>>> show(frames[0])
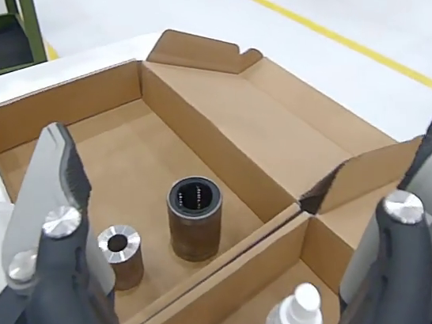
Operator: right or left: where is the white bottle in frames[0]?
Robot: Right.
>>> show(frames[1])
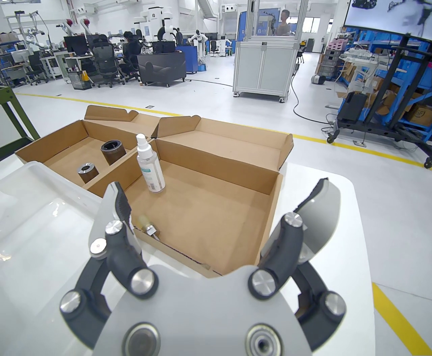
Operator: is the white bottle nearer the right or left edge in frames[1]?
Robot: Left.
